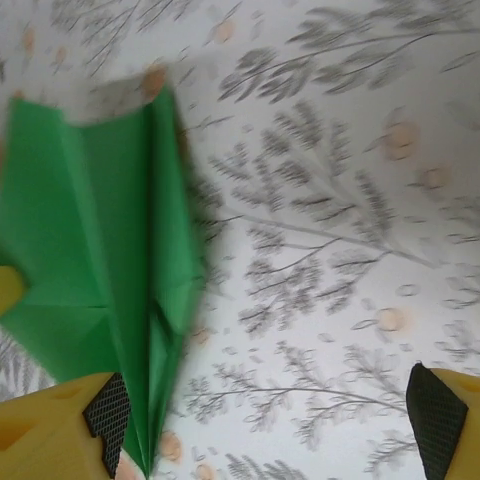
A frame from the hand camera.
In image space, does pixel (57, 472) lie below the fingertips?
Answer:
Yes.
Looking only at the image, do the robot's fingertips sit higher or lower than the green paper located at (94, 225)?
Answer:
Lower.
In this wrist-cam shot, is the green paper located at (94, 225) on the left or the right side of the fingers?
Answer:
Left.
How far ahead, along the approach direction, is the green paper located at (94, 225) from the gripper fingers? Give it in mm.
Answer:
Around 82 mm.
